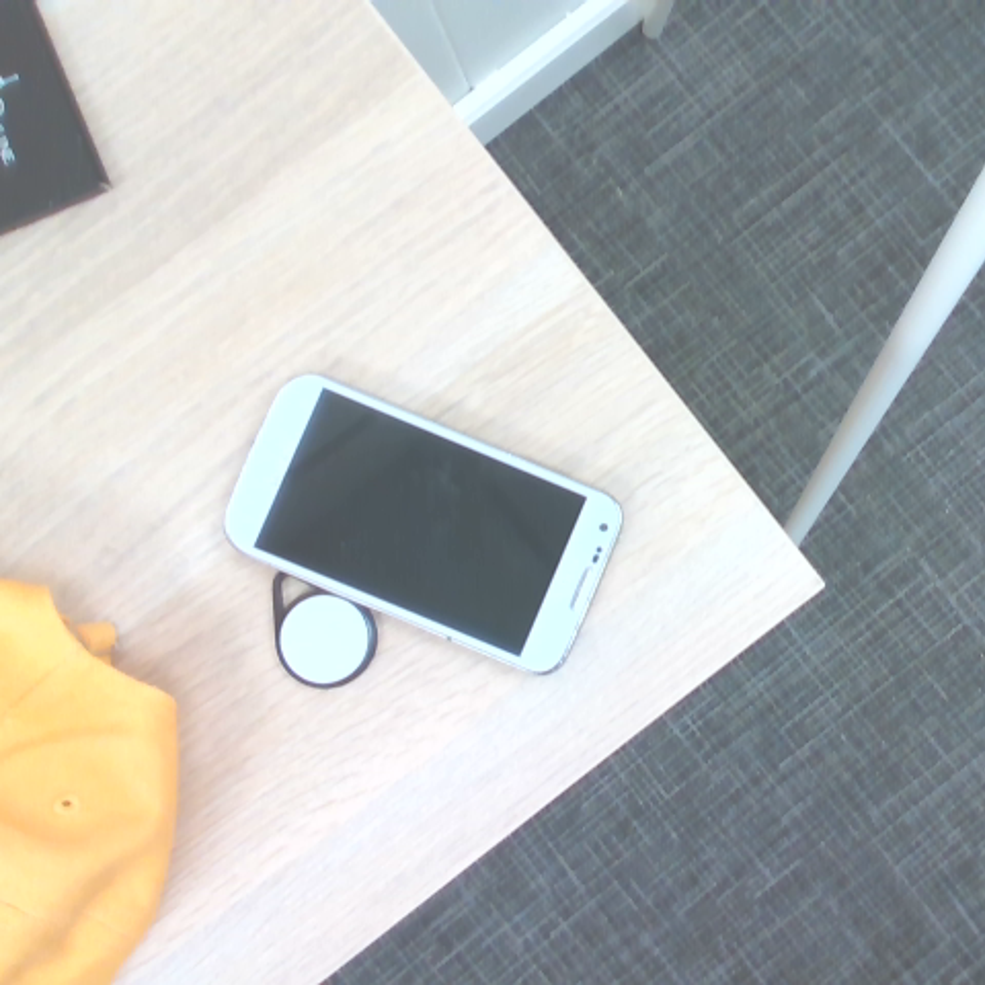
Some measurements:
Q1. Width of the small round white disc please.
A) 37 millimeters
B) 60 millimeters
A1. A

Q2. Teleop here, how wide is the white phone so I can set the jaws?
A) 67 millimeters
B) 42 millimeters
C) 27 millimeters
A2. A

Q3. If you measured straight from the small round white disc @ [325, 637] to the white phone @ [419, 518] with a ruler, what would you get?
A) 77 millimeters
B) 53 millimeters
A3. B

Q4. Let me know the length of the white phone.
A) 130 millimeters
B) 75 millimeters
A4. A

